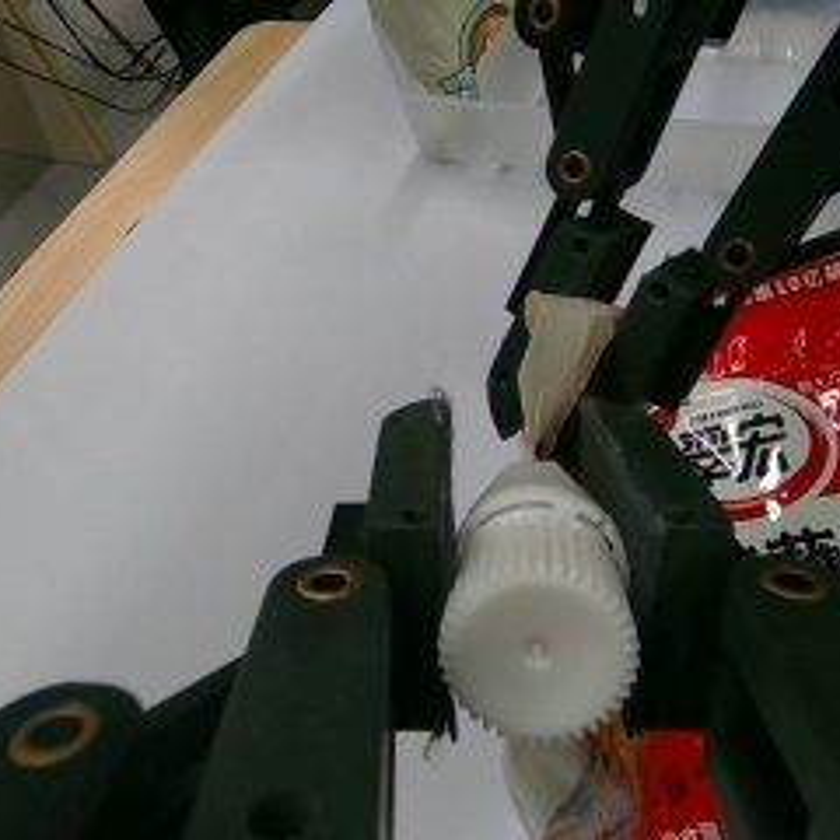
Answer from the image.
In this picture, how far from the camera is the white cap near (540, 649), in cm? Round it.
The white cap near (540, 649) is at a depth of 8 cm.
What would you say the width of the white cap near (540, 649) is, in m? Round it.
In reality, the white cap near (540, 649) is 0.02 m wide.
